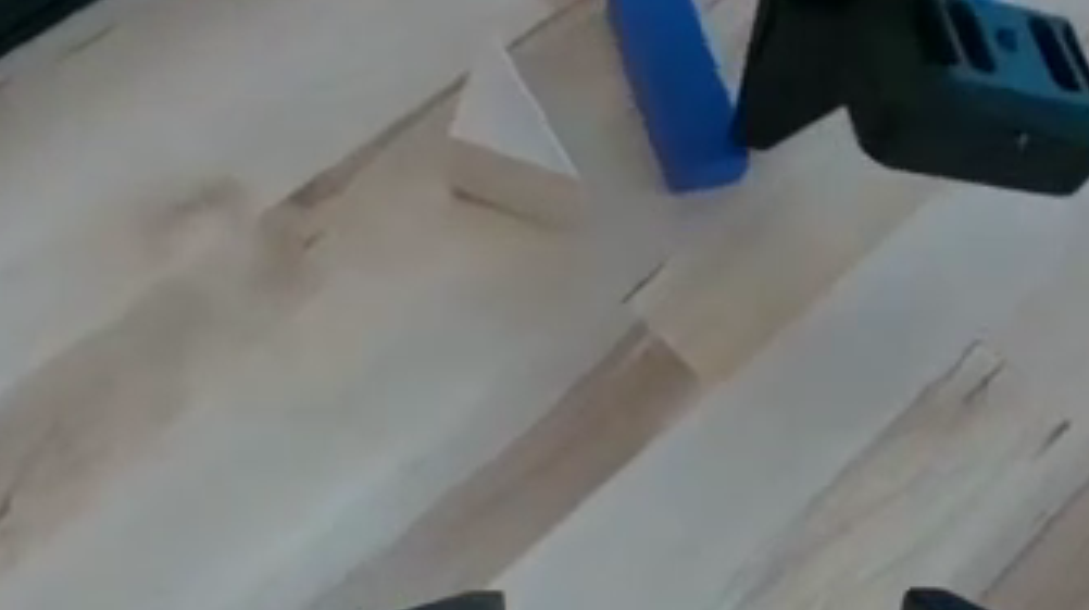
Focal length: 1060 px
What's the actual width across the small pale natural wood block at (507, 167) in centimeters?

3.4

